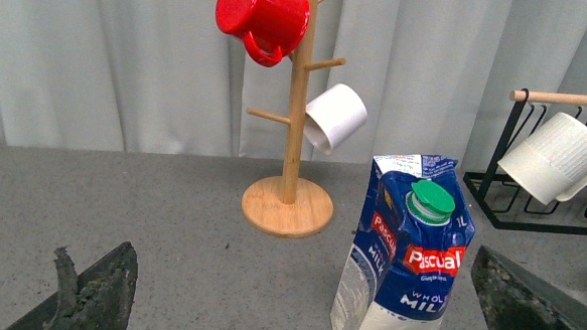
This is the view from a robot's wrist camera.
Operator: Distance, please: fingertips to the red mug. Give it in centimetres. Format: JSON
Robot: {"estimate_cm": 32.8}
